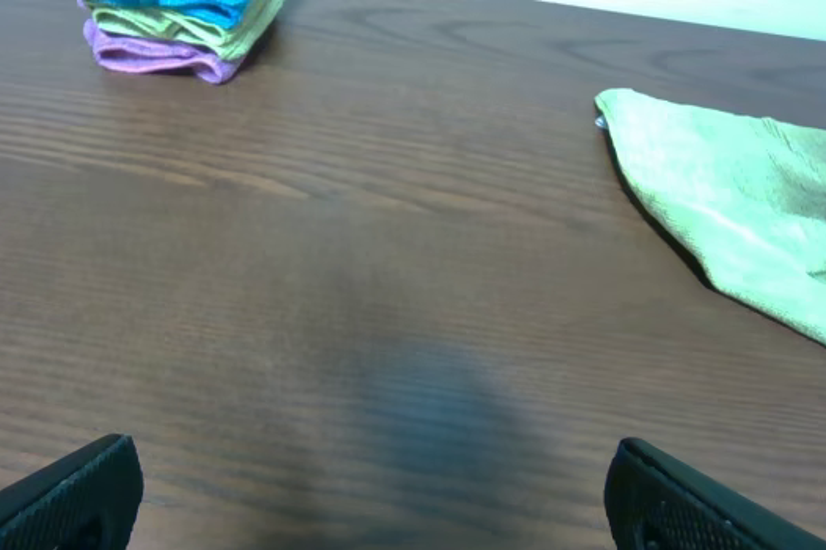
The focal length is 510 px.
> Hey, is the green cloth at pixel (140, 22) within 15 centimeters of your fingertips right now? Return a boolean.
false
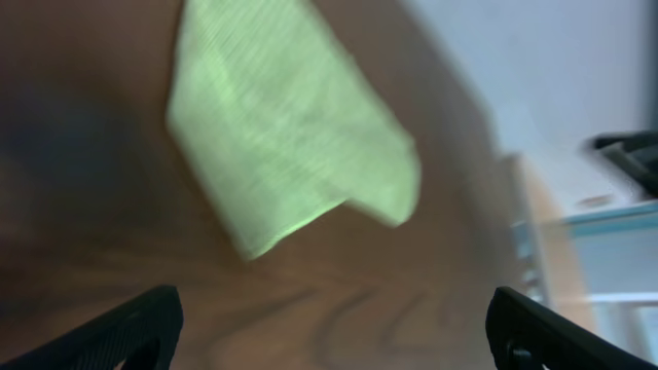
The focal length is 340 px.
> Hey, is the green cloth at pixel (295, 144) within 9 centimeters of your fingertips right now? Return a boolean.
false
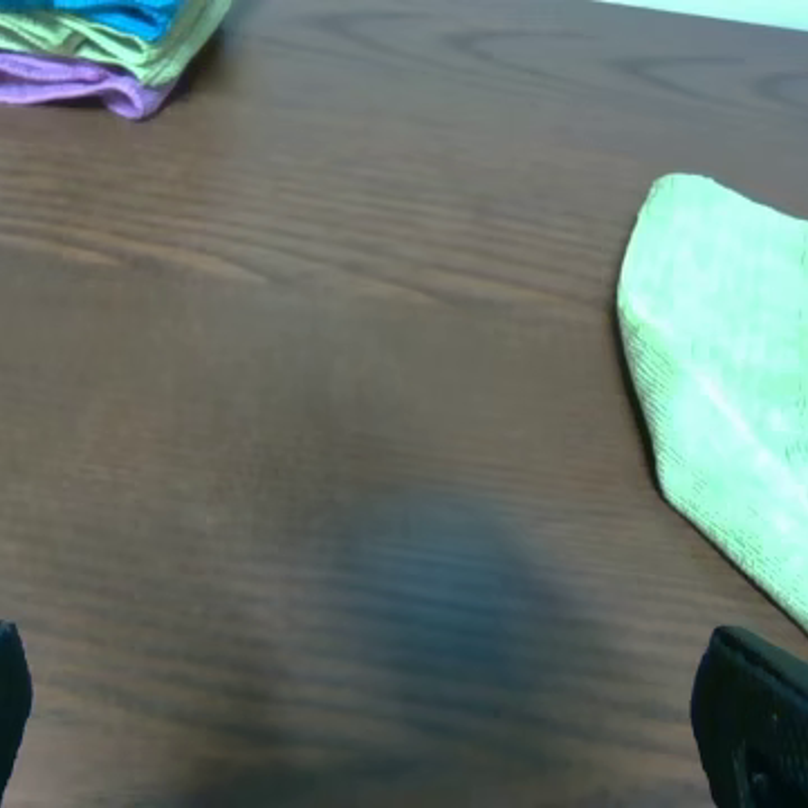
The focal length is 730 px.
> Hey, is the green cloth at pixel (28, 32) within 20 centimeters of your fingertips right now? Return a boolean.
false
